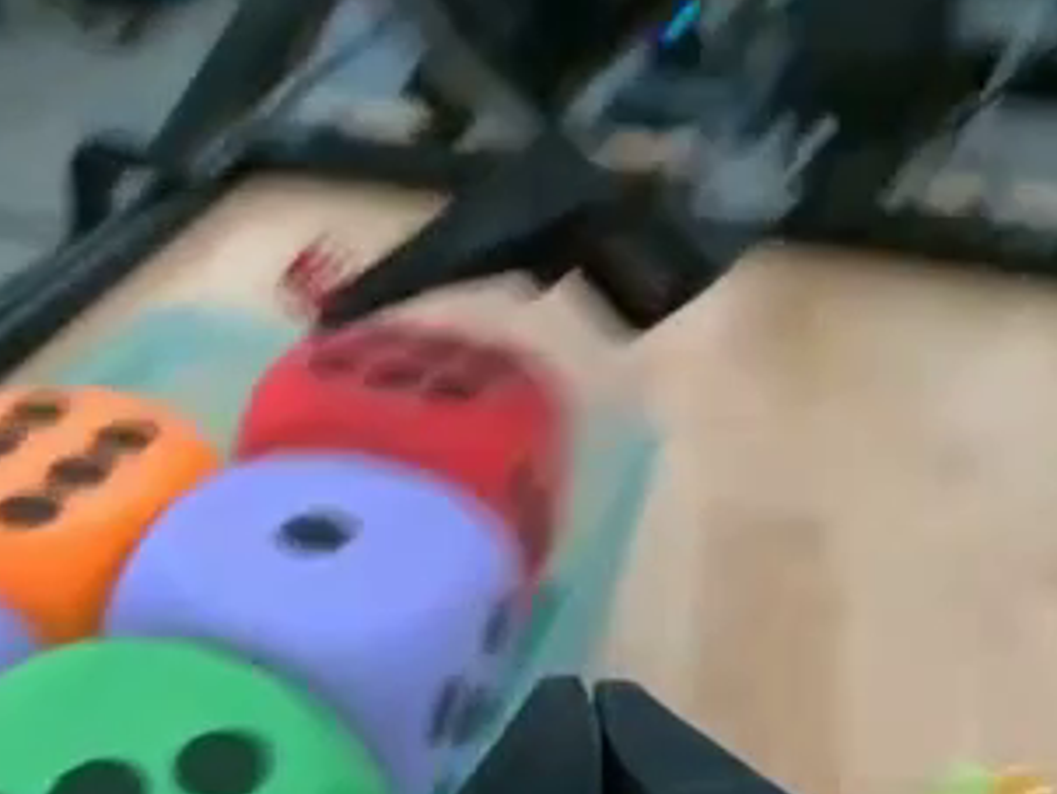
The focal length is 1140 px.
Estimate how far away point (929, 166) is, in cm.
67.4
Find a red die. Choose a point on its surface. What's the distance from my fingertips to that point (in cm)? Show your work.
Where the fingertips would meet: pixel (590, 720), depth ≈ 11.0 cm
Red die: pixel (432, 400), depth ≈ 30.6 cm
Forward = object depth − fingertip depth = 30.6 − 11.0 = 19.6 cm
Right of the fingertips ≈ -2.4 cm
Down from the fingertips ≈ -5.2 cm
Straight-line distance = √(forward² + right² + down²) = √(19.6² + (-2.4)² + (-5.2)²) = 20.4 cm
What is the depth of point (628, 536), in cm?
39.6
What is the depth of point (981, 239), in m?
0.639
